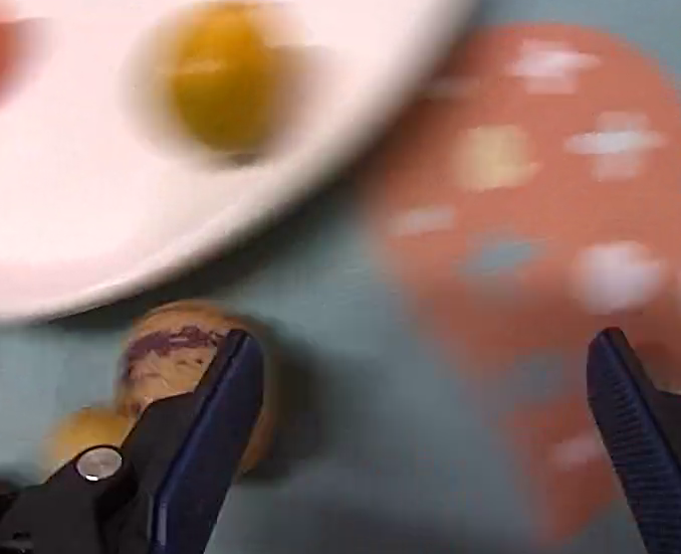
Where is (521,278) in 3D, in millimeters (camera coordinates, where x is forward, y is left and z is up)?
(142, -43, -1)

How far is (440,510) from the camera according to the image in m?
0.13

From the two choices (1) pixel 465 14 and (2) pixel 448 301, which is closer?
(2) pixel 448 301

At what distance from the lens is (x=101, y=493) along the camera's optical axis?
3.02 inches

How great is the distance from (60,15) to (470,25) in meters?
0.16

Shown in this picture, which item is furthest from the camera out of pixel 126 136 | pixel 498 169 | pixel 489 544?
pixel 126 136

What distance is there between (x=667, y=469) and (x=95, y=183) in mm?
164

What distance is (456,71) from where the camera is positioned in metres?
0.16

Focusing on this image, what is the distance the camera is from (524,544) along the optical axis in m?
0.13

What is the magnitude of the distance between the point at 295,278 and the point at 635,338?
0.08 m

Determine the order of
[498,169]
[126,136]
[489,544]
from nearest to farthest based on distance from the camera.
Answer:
[489,544]
[498,169]
[126,136]

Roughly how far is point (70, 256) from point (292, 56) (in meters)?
0.09

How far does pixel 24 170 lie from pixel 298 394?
11.8cm

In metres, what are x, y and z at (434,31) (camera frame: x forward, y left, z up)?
(0.132, -0.021, 0.056)

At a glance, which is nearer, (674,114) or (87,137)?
(674,114)

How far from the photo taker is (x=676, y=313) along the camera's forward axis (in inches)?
5.16

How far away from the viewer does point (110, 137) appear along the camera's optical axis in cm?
17.9

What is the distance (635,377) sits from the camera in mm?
94

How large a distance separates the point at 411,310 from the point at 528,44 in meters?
0.08

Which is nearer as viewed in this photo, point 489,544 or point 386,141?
point 489,544

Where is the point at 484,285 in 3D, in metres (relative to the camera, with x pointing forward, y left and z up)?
(0.144, -0.034, -0.002)

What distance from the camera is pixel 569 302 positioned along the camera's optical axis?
0.453ft

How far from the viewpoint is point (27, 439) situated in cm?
15.8
